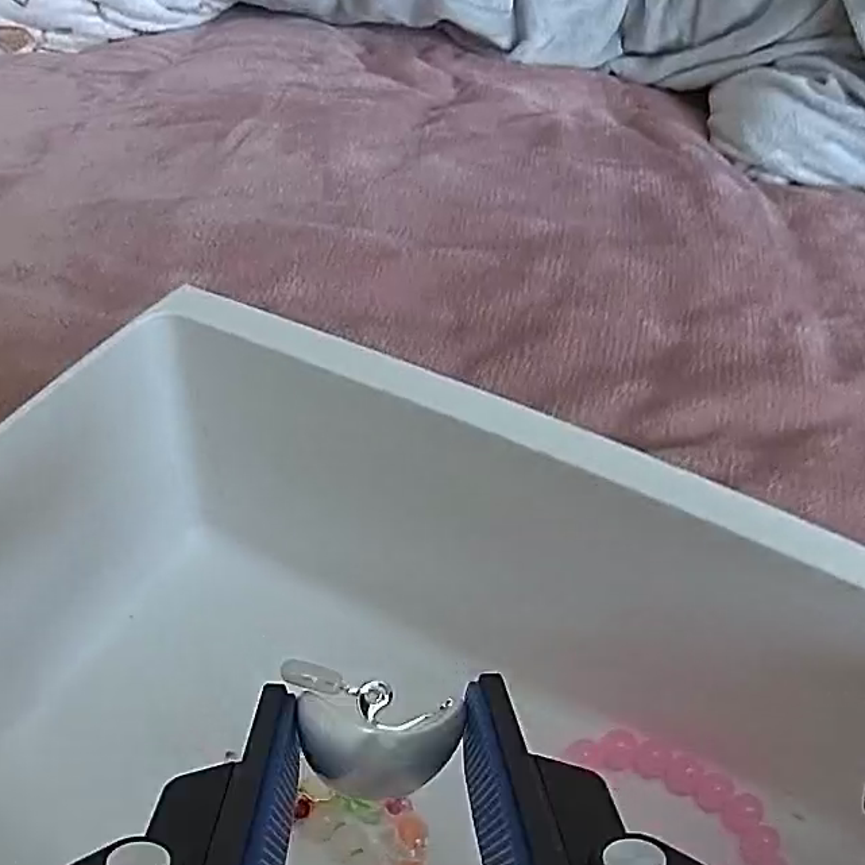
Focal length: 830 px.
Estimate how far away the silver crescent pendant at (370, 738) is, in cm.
12.1
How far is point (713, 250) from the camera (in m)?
0.433
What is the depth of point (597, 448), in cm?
20.5
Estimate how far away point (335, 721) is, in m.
0.115
